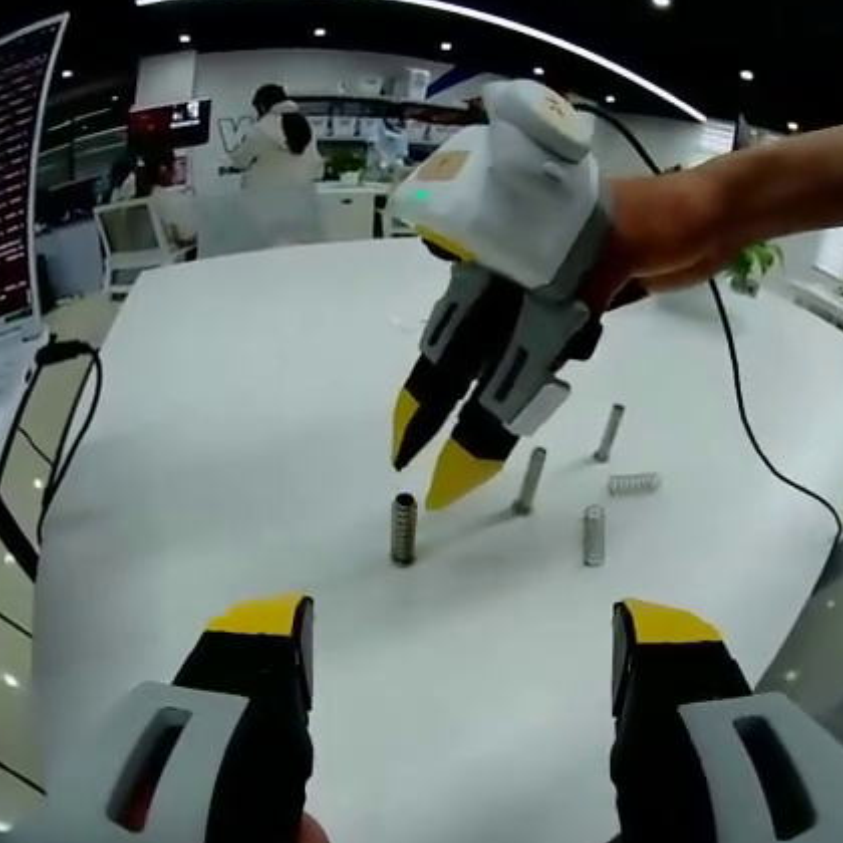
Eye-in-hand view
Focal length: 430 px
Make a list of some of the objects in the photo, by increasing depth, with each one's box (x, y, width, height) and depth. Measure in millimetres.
1. silver metal spring: [389, 492, 28, 74], 238 mm
2. silver metal spring: [582, 504, 24, 64], 300 mm
3. silver metal spring: [512, 448, 34, 68], 316 mm
4. silver metal spring: [608, 474, 54, 22], 356 mm
5. green potted plant: [727, 243, 58, 54], 788 mm
6. computer monitor: [128, 98, 85, 55], 2005 mm
7. green potted plant: [329, 147, 38, 38], 3100 mm

